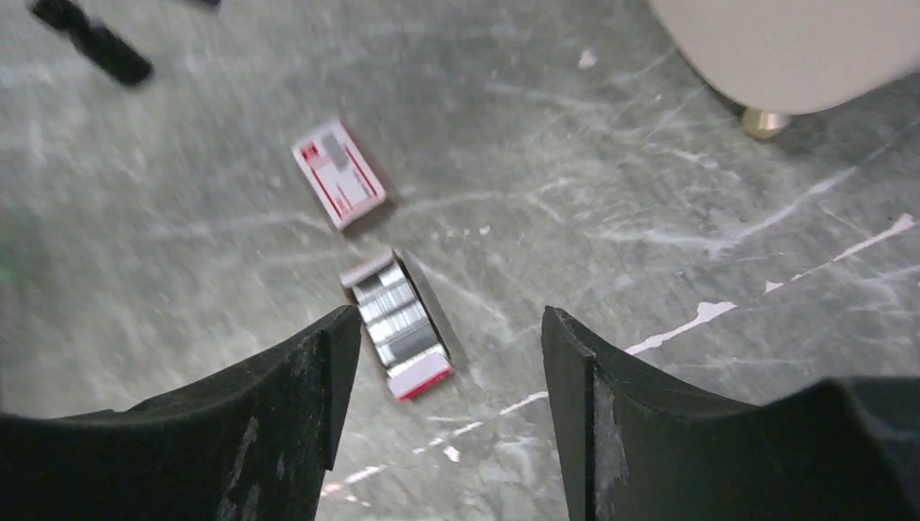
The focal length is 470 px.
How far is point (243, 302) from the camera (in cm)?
29.4
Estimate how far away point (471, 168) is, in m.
0.301
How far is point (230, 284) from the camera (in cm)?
29.8
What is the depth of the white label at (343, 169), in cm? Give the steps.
Physical size ~ 3.6 cm
Endpoints: (313, 189), (362, 157)
Size in the image = sqrt((362 - 313)**2 + (189 - 157)**2) = 59 px
Distance from the camera = focal length * physical size / size in the image = 470 * 3.6 / 59 = 28.7 cm
